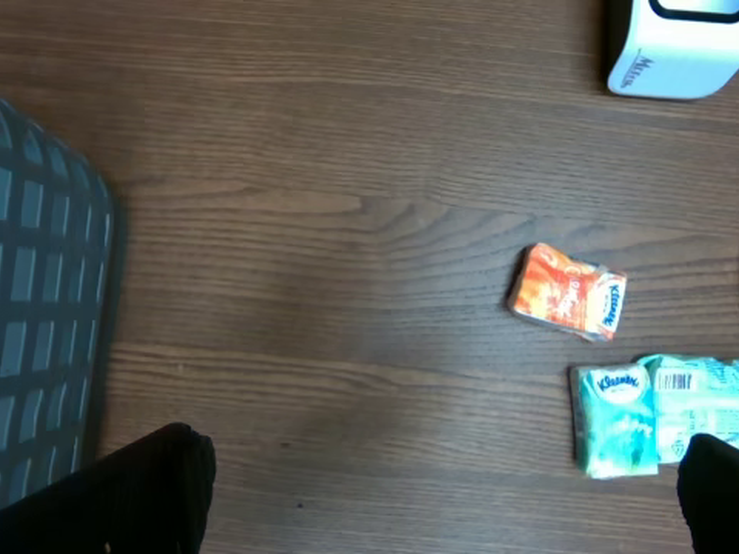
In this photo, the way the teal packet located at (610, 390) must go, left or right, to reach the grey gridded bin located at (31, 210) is left.
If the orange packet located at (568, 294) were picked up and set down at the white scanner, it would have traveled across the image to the right.
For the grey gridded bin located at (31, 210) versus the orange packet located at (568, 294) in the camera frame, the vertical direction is up.
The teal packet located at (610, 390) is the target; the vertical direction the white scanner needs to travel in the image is down.
